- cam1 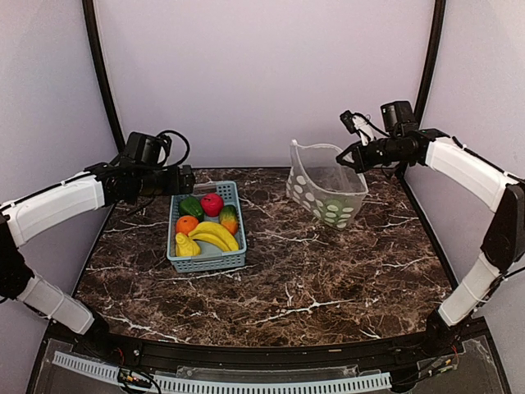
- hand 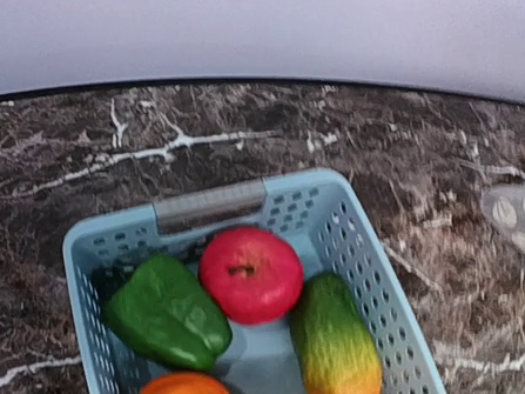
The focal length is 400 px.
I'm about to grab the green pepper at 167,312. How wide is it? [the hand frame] 8.0 cm
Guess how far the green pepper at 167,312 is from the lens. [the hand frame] 25.5 cm
